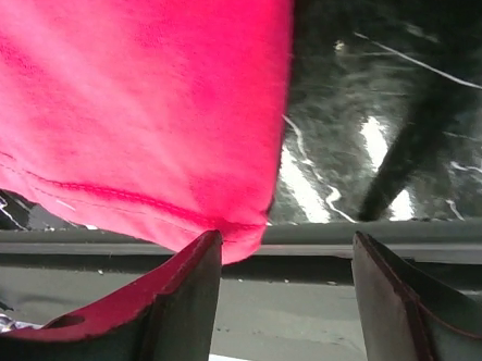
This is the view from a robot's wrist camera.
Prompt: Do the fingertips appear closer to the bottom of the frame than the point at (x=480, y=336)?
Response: no

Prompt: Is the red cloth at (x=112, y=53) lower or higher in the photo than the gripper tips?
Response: higher

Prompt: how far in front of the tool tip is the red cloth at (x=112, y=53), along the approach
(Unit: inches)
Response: 0.7

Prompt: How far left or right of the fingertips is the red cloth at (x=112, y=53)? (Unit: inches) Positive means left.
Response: 1.8

